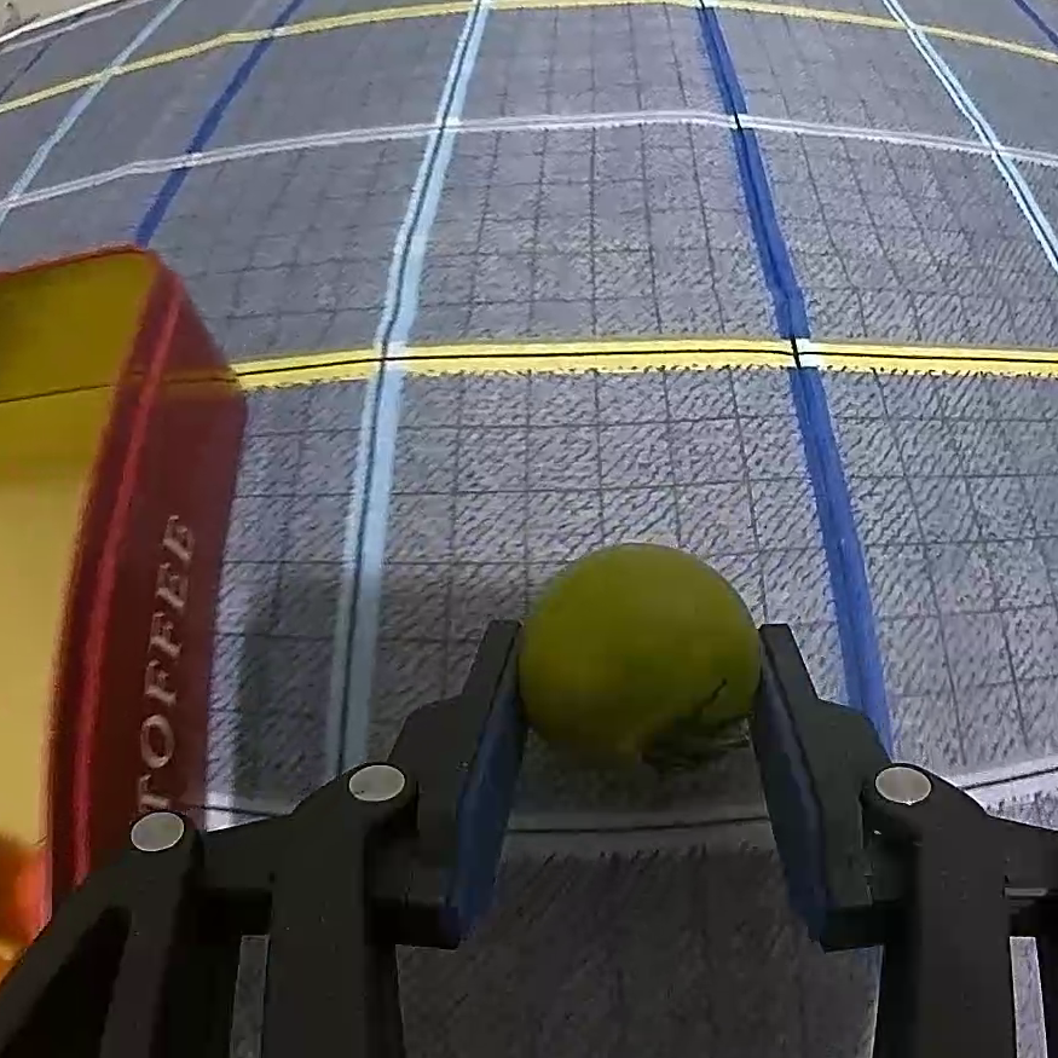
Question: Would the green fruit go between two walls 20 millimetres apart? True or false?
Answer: false

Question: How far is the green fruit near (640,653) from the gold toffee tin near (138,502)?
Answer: 95 millimetres

